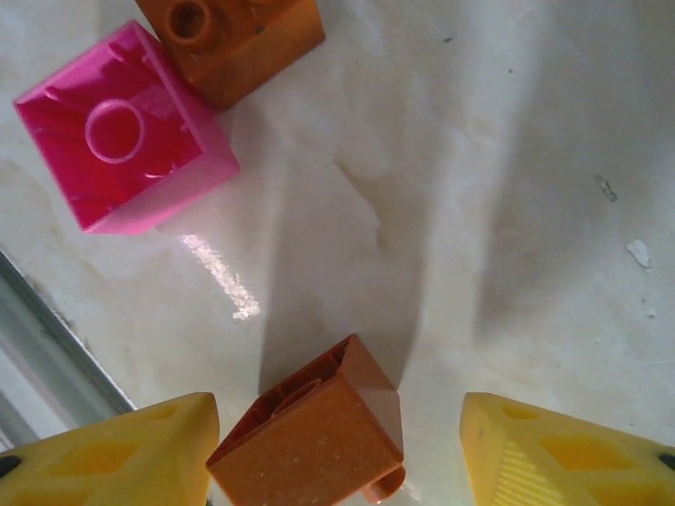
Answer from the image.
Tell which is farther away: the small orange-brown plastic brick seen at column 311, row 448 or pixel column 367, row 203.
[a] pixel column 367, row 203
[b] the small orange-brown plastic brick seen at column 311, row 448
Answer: [a] pixel column 367, row 203
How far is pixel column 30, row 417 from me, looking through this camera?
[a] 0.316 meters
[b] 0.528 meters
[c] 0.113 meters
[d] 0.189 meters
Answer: [c] 0.113 meters
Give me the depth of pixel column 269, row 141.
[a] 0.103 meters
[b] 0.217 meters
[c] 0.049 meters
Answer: [a] 0.103 meters
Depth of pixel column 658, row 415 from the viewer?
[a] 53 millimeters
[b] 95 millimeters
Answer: [b] 95 millimeters
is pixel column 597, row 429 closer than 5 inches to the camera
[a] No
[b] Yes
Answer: [b] Yes
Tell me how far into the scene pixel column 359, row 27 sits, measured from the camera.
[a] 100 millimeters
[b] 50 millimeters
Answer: [a] 100 millimeters
